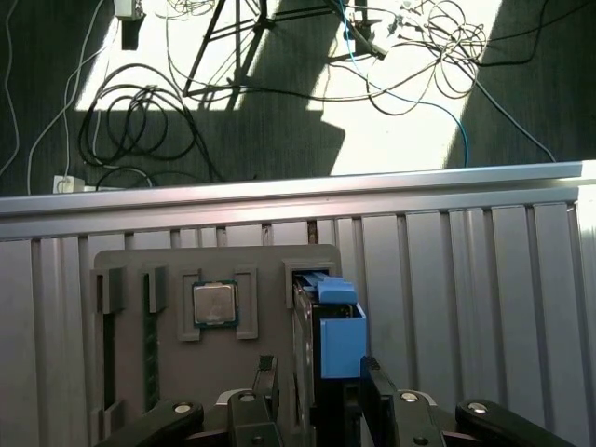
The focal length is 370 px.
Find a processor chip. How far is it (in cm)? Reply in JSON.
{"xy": [214, 298], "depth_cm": 29.9}
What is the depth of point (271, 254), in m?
0.31
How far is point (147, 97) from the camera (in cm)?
117.1
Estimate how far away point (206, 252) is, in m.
0.31
